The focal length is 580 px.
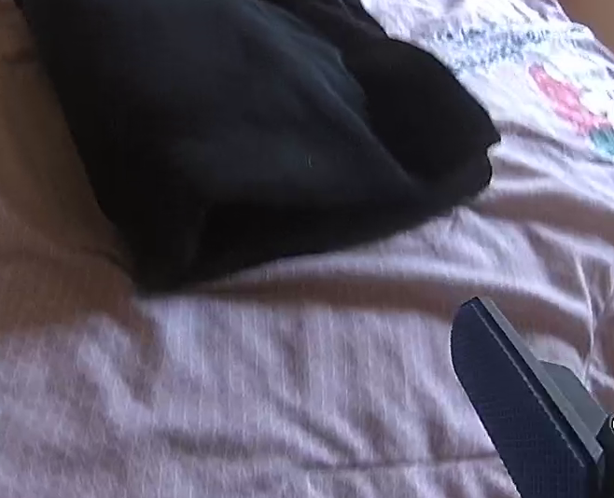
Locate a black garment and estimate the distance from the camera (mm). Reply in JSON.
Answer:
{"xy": [243, 95], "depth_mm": 211}

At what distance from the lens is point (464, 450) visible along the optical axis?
0.724 feet

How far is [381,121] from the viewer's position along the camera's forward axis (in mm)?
265

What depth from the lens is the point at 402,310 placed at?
246 millimetres

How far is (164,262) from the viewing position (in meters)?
0.204

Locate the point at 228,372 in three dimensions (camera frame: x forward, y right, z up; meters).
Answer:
(0.204, -0.027, -0.045)

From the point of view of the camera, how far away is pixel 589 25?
152.2 centimetres

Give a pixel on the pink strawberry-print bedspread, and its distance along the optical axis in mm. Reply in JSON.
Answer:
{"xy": [124, 487], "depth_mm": 167}

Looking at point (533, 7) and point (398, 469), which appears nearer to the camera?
point (398, 469)

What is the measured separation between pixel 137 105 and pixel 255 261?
0.252 feet

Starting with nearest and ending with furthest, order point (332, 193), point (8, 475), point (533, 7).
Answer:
1. point (8, 475)
2. point (332, 193)
3. point (533, 7)

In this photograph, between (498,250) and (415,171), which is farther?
(498,250)

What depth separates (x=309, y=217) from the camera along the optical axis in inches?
9.15

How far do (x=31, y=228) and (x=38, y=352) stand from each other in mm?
54

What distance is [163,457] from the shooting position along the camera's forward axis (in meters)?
0.178

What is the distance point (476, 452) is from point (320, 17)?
23.3 centimetres

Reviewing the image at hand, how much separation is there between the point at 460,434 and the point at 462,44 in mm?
325

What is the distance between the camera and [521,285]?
0.274 metres

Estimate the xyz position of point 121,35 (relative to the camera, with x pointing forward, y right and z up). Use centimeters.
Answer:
(21.2, -7.4, 8.5)
